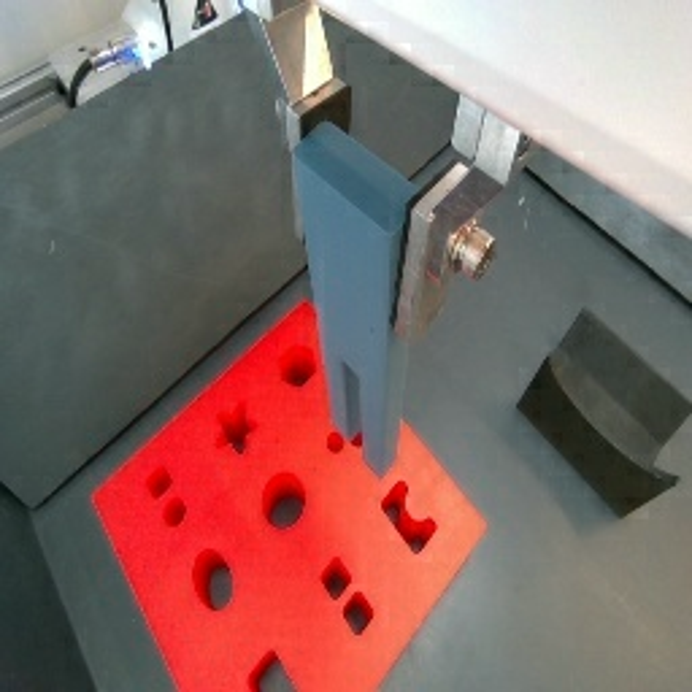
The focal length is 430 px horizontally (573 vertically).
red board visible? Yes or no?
Yes
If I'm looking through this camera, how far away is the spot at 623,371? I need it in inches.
17.0
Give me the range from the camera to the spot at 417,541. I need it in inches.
14.5
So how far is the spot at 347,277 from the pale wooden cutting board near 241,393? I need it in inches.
Not in frame
